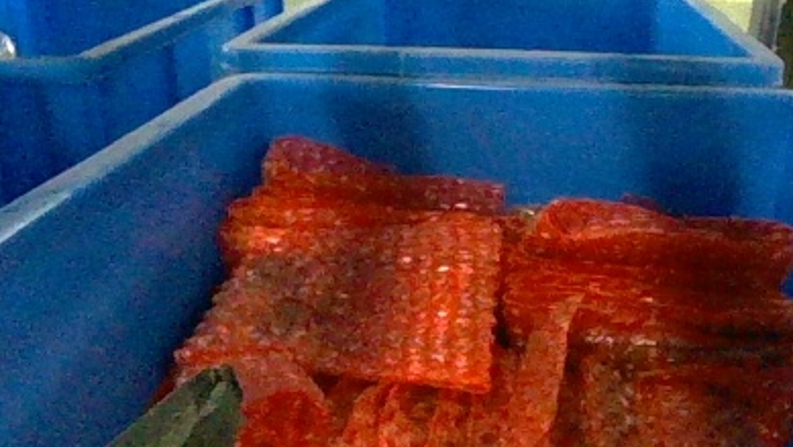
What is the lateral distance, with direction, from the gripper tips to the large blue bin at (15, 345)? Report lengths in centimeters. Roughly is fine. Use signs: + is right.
-17
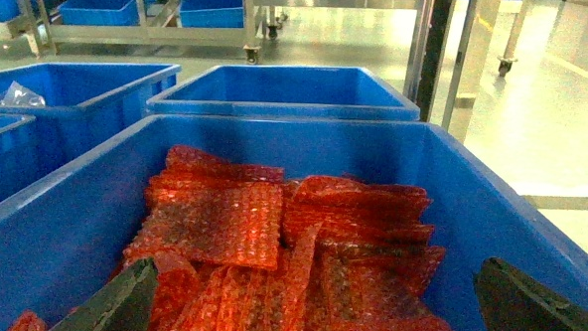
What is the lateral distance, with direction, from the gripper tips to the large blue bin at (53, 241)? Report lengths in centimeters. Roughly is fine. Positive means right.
-17
